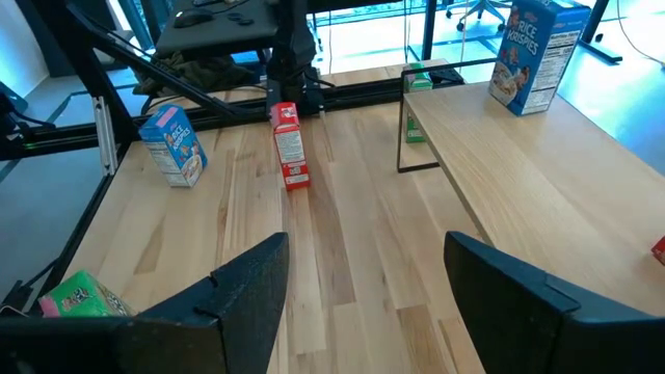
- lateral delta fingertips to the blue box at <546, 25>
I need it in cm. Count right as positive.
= 20.6
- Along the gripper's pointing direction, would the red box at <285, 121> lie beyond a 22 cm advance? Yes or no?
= Yes
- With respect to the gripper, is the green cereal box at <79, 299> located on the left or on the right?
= left
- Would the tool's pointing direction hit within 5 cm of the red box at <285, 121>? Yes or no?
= No
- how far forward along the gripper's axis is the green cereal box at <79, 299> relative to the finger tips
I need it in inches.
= 6.1
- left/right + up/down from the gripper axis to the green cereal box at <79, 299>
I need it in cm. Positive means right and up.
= [-25.0, -14.8]
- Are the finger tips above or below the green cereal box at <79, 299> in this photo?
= Above
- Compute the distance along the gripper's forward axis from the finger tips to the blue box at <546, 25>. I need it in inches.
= 11.5
